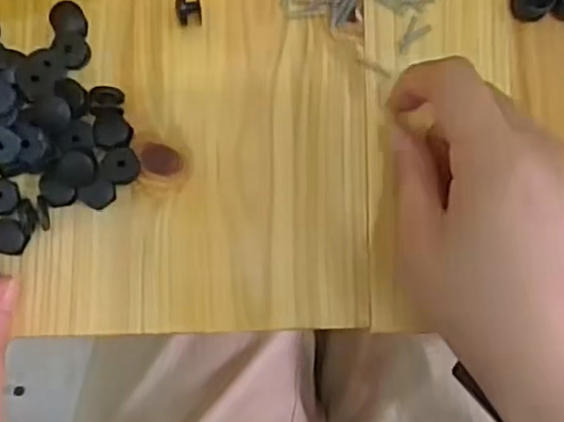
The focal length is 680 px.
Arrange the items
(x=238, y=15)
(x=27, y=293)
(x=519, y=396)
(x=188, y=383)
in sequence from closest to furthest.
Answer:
(x=519, y=396)
(x=27, y=293)
(x=238, y=15)
(x=188, y=383)

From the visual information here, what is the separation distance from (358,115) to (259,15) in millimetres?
58

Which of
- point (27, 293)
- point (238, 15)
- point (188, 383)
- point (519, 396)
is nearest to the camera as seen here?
point (519, 396)

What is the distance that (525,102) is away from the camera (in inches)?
11.48

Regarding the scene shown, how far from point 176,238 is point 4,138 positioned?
72mm

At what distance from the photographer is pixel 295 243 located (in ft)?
0.897

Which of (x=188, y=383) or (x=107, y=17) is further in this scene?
(x=188, y=383)

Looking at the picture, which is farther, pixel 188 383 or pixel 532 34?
pixel 188 383

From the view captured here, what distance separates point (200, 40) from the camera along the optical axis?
28.0 cm

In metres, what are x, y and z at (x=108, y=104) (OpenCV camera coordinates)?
(-0.067, -0.041, 0.264)

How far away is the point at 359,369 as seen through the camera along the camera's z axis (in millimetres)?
438

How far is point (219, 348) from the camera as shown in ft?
1.292

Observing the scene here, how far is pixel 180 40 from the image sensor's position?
279 millimetres

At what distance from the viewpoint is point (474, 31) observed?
0.968 feet

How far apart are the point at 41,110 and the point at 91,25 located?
0.149ft

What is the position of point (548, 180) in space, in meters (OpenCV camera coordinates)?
(0.085, -0.010, 0.219)

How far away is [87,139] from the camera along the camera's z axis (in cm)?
26.0

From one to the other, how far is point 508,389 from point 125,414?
237 millimetres

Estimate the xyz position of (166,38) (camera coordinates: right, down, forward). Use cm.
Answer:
(-4.7, -6.9, 27.8)

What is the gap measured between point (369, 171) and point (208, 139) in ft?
0.219

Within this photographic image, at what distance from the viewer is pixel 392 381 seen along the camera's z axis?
0.413 meters

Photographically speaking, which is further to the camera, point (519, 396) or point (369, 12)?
point (369, 12)

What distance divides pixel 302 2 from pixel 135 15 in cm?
6.8
